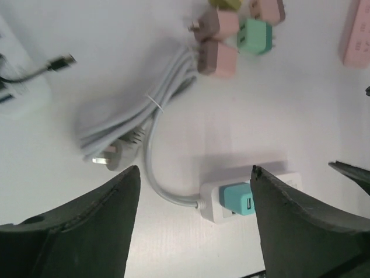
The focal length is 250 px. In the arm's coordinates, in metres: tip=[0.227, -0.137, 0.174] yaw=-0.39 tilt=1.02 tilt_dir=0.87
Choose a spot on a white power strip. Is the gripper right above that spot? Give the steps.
White power strip: pixel (210, 204)
Going straight down, the gripper lands at: (135, 165)
Error right in the picture ~ 0.091 m
Error up in the picture ~ -0.050 m
Picture right, in the arm's axes = (cos(yaw), sin(yaw)) = (cos(-0.39), sin(-0.39)) = (0.925, -0.380)
Picture up, in the arm's axes = (-sin(yaw), cos(yaw)) = (0.380, 0.925)
Move = error right * picture right + error up * picture up = 0.091 * (0.925, -0.380) + (-0.050) * (0.380, 0.925) = (0.065, -0.081) m
Goal = tip + move = (0.227, -0.137) + (0.065, -0.081) = (0.292, -0.218) m
Distance to move = sqrt(0.065**2 + (-0.081)**2) = 0.104 m
Lined up (within 0.02 m)? 0.104 >= 0.02, so no
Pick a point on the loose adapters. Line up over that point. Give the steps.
Loose adapters: pixel (219, 58)
Going straight down, the gripper lands at: (135, 165)
Error right in the picture ~ 0.100 m
Error up in the picture ~ 0.135 m
Picture right, in the arm's axes = (cos(yaw), sin(yaw)) = (cos(-0.39), sin(-0.39)) = (0.925, -0.380)
Picture up, in the arm's axes = (-sin(yaw), cos(yaw)) = (0.380, 0.925)
Move = error right * picture right + error up * picture up = 0.100 * (0.925, -0.380) + 0.135 * (0.380, 0.925) = (0.144, 0.087) m
Goal = tip + move = (0.227, -0.137) + (0.144, 0.087) = (0.371, -0.050) m
Distance to move = sqrt(0.144**2 + 0.087**2) = 0.168 m
Lined up already (within 0.02 m)? 0.168 >= 0.02, so no
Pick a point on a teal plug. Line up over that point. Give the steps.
Teal plug: pixel (236, 199)
Going straight down, the gripper lands at: (135, 165)
Error right in the picture ~ 0.098 m
Error up in the picture ~ -0.039 m
Picture right, in the arm's axes = (cos(yaw), sin(yaw)) = (cos(-0.39), sin(-0.39)) = (0.925, -0.380)
Picture up, in the arm's axes = (-sin(yaw), cos(yaw)) = (0.380, 0.925)
Move = error right * picture right + error up * picture up = 0.098 * (0.925, -0.380) + (-0.039) * (0.380, 0.925) = (0.076, -0.073) m
Goal = tip + move = (0.227, -0.137) + (0.076, -0.073) = (0.303, -0.210) m
Distance to move = sqrt(0.076**2 + (-0.073)**2) = 0.105 m
Lined up already (within 0.02 m)? 0.105 >= 0.02, so no
